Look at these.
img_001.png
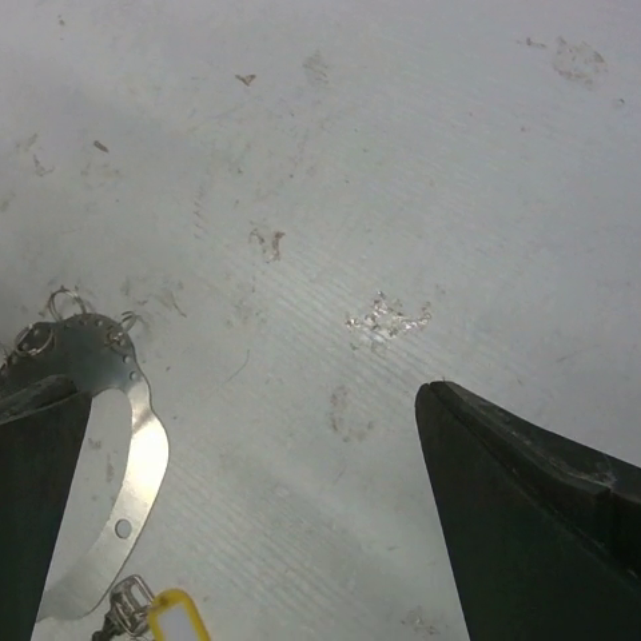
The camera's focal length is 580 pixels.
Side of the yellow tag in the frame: left.
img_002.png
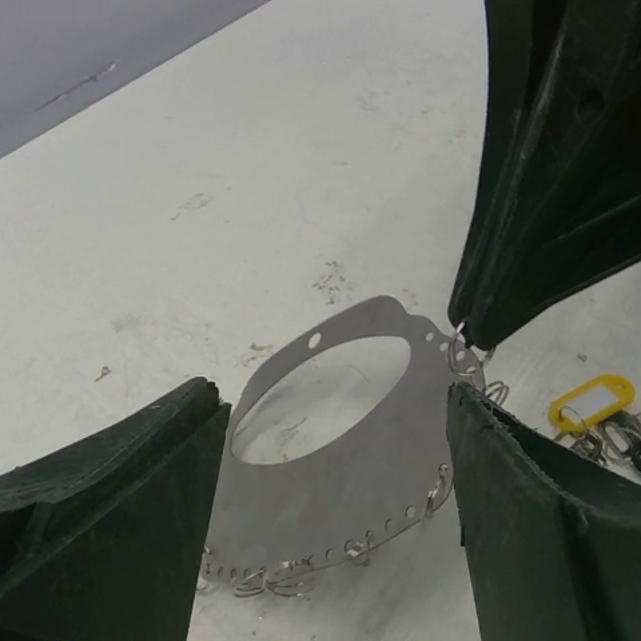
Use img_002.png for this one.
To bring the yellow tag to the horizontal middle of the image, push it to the left.
